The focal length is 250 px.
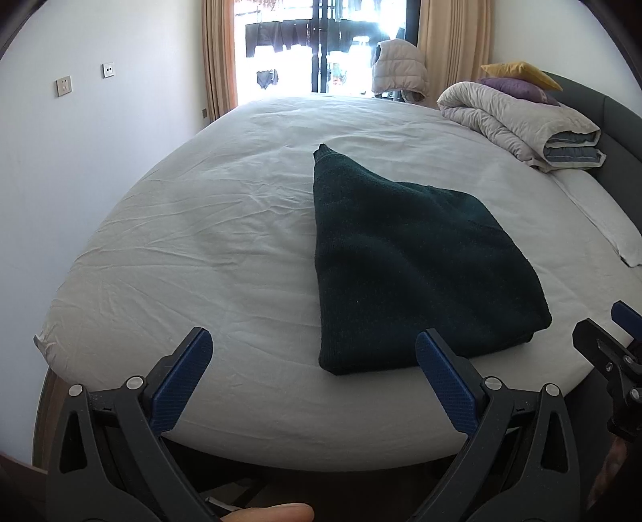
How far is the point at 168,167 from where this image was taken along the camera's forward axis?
470 mm

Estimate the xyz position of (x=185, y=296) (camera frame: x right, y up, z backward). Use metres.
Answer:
(-0.138, -0.036, -0.239)

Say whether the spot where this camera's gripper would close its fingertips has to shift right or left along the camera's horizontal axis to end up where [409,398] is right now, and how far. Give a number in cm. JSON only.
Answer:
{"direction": "right", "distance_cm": 7.6}

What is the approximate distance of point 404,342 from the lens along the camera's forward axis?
19.3cm

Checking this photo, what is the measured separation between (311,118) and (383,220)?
2.227 feet

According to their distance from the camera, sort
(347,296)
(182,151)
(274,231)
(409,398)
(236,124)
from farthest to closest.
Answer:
(236,124) > (182,151) > (274,231) > (347,296) > (409,398)

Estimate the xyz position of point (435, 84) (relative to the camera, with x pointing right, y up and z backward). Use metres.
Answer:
(1.184, 1.766, -1.789)

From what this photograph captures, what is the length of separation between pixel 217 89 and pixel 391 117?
191.1cm

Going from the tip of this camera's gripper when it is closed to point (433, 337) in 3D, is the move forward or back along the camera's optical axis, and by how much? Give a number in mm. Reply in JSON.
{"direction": "back", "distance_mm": 36}

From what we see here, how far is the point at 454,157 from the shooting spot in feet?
1.975

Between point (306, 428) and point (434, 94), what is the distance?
272.6 centimetres

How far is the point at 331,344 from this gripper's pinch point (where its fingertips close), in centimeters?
7.1

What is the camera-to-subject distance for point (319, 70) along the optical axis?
2083 millimetres

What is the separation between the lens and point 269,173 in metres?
0.439

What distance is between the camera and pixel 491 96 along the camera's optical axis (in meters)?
0.834

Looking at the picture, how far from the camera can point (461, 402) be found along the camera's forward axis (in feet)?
0.205

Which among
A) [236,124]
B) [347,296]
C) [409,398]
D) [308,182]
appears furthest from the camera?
[236,124]

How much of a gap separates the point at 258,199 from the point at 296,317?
0.710 feet

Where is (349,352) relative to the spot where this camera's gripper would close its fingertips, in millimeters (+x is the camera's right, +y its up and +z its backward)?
(27, -36, -57)

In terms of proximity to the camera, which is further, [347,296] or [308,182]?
[308,182]

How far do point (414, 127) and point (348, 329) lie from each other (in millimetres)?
901

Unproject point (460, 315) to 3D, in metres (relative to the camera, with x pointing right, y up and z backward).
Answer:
(0.141, -0.051, -0.210)

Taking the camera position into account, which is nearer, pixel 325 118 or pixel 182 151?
pixel 182 151

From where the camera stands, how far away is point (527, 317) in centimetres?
20.0

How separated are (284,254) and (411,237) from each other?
5.75 inches

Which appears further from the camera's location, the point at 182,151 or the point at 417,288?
the point at 182,151

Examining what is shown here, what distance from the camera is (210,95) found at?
1.897m
